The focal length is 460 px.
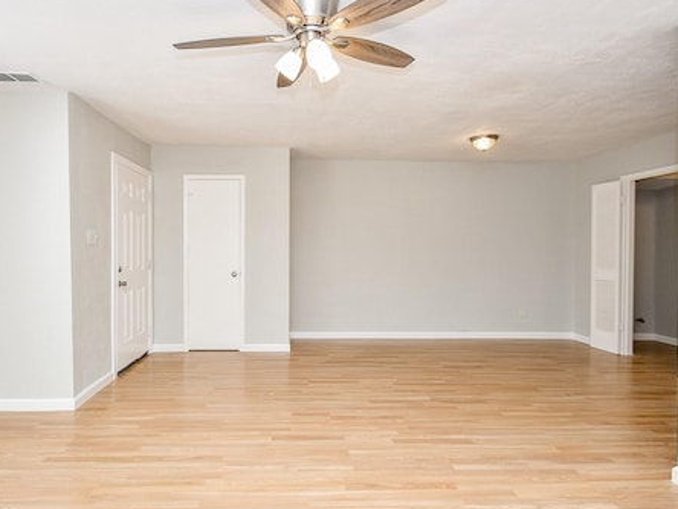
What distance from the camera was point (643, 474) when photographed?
2693 millimetres

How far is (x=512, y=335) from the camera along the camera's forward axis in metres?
6.55

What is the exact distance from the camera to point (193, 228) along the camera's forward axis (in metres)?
5.38

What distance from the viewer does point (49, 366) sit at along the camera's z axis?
11.3 ft

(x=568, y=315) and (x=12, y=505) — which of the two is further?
(x=568, y=315)

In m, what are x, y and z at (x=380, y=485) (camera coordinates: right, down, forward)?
(0.22, 1.22, 2.49)

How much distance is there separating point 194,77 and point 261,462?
8.22 ft

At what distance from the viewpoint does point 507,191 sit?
649cm

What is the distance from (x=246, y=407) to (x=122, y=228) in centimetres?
219

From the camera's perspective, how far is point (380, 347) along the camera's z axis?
230 inches

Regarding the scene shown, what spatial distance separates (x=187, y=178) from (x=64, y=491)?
146 inches

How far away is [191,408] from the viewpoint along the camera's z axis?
140 inches

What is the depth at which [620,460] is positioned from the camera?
2.85 metres

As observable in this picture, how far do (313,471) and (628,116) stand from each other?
403 centimetres

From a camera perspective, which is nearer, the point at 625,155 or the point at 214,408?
the point at 214,408

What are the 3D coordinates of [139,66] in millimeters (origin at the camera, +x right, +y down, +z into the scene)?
(-1285, -1208, 2867)

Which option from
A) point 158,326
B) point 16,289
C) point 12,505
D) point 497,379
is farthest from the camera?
point 158,326

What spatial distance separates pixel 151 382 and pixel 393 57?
11.5 ft

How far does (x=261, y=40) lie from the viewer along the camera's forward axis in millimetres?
1973

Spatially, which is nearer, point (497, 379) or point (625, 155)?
point (497, 379)

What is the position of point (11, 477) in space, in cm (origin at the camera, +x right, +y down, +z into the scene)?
(-180, 122, 245)

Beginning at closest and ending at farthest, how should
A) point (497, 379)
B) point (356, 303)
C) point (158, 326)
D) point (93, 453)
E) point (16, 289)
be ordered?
point (93, 453) < point (16, 289) < point (497, 379) < point (158, 326) < point (356, 303)

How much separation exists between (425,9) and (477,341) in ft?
16.2
